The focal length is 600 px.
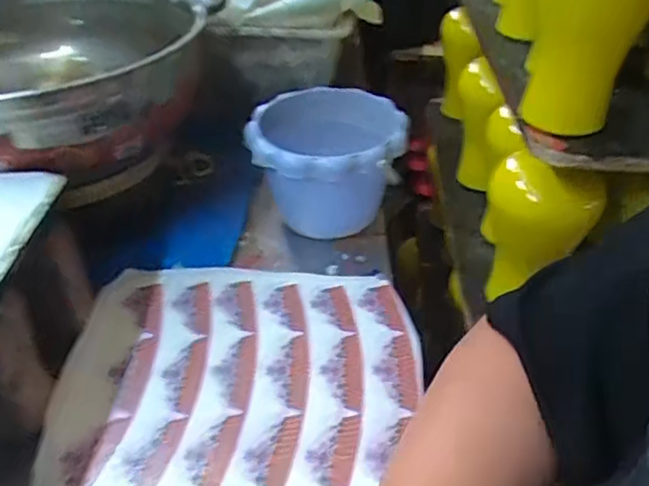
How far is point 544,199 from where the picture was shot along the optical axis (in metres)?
0.556

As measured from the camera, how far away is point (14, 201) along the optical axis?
44.1cm

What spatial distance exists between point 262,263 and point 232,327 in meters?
0.101

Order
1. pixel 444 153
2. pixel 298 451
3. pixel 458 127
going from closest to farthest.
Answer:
pixel 298 451
pixel 444 153
pixel 458 127

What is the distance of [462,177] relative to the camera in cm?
82.5

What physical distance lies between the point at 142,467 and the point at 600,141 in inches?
17.09

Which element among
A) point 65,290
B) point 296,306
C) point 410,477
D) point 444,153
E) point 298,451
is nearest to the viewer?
point 410,477

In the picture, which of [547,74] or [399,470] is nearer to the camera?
[399,470]

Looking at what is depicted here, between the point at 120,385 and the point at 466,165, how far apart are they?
49.1 centimetres

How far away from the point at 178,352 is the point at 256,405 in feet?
0.304

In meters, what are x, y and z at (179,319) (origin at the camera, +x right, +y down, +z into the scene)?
(-0.132, 0.070, 0.548)

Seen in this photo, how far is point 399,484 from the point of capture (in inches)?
11.63

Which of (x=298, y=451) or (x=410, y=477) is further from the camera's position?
(x=298, y=451)

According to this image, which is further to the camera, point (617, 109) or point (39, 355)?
point (617, 109)

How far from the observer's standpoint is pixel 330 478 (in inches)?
16.40

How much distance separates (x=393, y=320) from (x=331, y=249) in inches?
5.02

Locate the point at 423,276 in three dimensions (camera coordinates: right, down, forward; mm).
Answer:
(189, 64, 1152)

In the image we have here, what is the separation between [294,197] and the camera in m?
0.597

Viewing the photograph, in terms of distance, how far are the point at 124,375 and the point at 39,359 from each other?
0.074m

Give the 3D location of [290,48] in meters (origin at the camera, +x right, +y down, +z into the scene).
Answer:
(-0.046, -0.260, 0.803)

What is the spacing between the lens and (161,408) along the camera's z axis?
1.544ft

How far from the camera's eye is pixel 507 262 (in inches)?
24.65

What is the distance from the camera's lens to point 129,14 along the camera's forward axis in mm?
701
